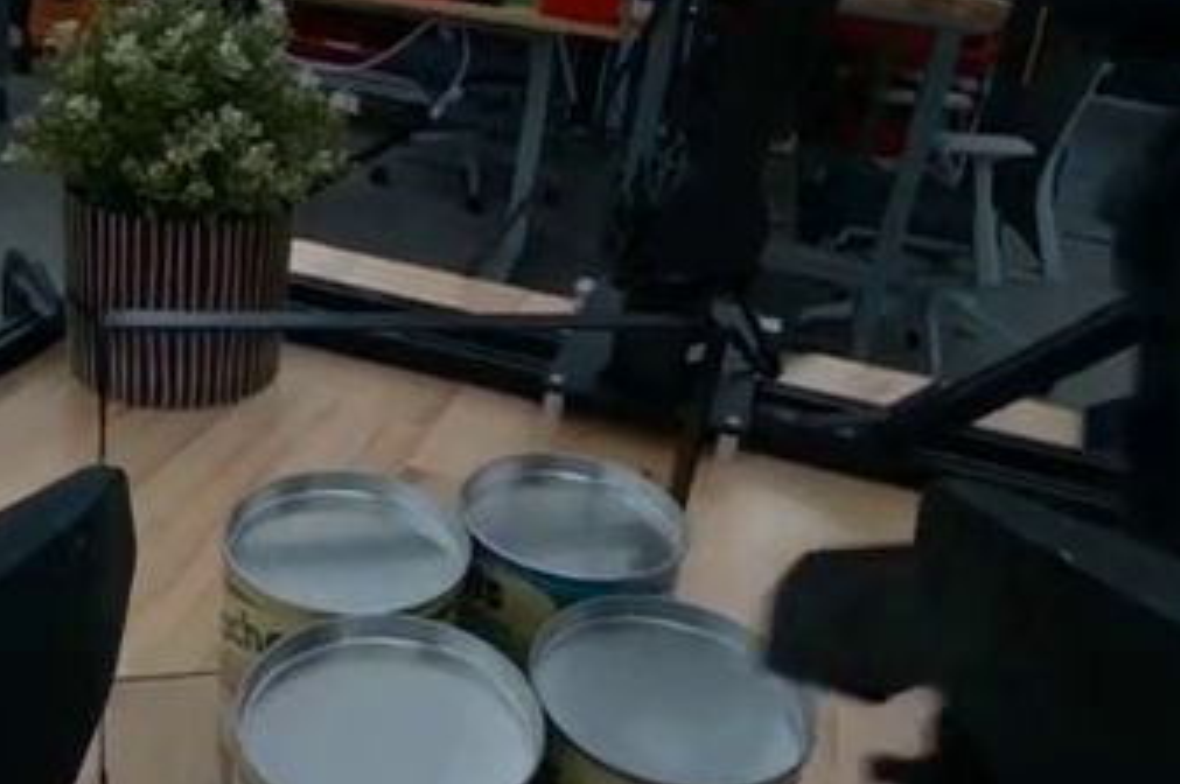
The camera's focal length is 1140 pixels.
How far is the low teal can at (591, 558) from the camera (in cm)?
33.0
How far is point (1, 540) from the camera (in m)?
0.086
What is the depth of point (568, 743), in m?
0.249
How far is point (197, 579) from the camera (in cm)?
51.9
